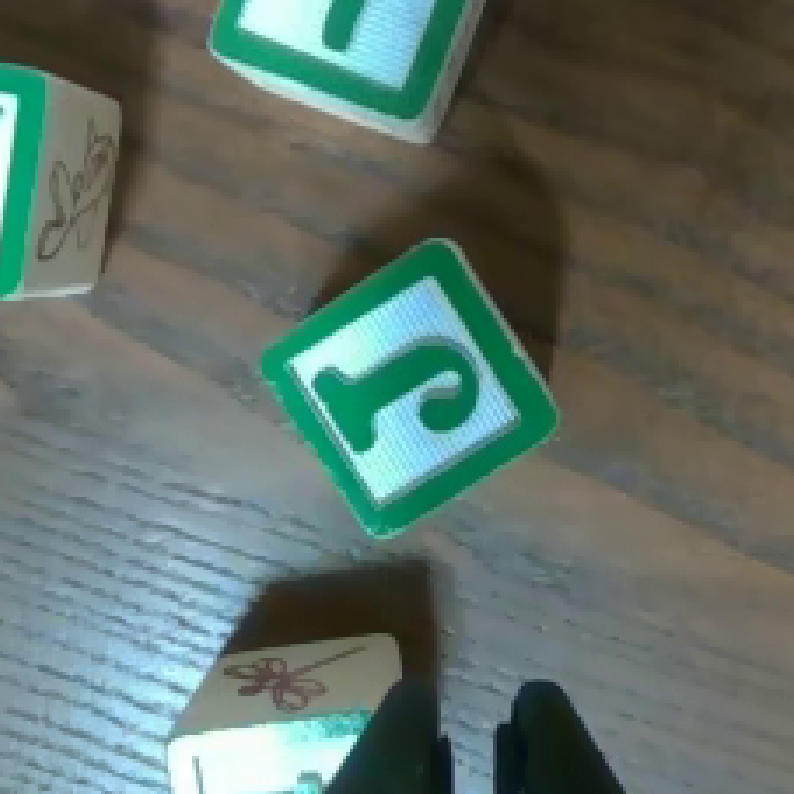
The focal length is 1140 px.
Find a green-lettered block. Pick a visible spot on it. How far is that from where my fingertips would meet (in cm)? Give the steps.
Where the fingertips would meet: at (455, 746), depth: about 9.5 cm
Green-lettered block: at (407, 383), depth: about 14.9 cm
Forward = object depth - fingertip depth = 14.9 - 9.5 = 5.4 cm
Right of the fingertips: about -0.7 cm
Down from the fingertips: about -2.9 cm
Total distance = sqrt(forward^2 + right^2 + down^2) = sqrt(5.4^2 + (-0.7)^2 + (-2.9)^2) = 6.2 cm
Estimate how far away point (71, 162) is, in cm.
15.9
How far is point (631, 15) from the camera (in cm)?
17.5
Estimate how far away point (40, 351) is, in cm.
18.0
